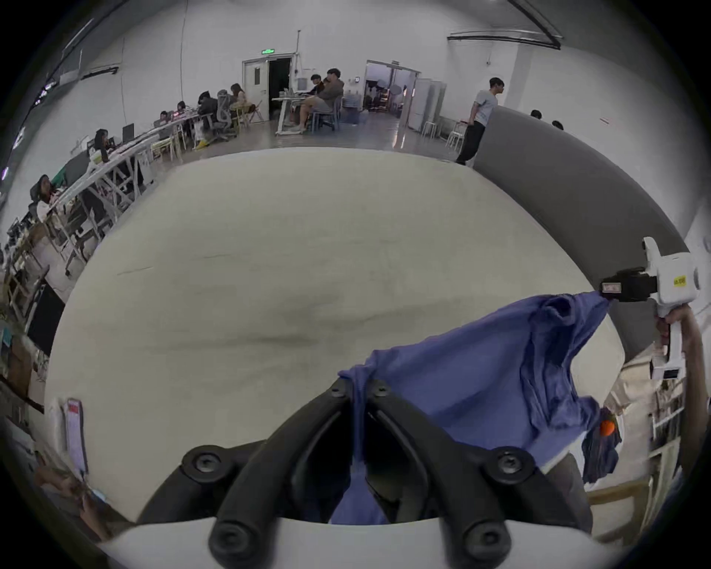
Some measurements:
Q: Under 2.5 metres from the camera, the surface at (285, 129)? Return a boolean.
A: false
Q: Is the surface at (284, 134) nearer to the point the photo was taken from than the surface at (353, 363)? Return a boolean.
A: false
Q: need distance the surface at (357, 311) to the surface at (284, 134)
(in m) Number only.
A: 4.301
